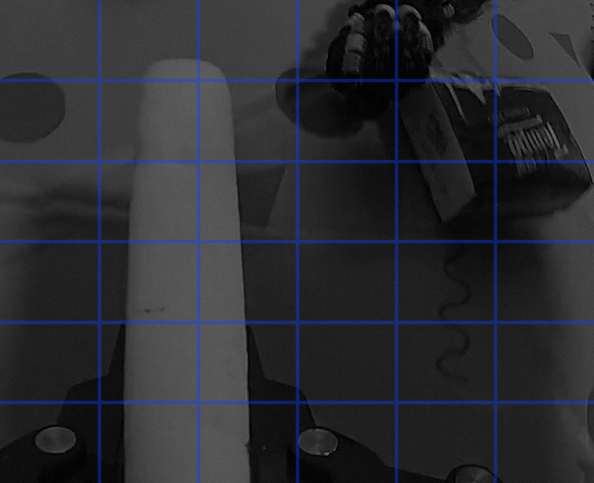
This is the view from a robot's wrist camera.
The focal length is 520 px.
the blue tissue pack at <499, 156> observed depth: 17.0 centimetres
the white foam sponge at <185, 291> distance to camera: 7.6 centimetres
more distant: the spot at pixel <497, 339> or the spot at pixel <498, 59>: the spot at pixel <498, 59>
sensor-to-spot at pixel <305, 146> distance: 17.5 centimetres
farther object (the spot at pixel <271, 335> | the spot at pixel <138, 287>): the spot at pixel <271, 335>
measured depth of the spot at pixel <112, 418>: 8.1 centimetres
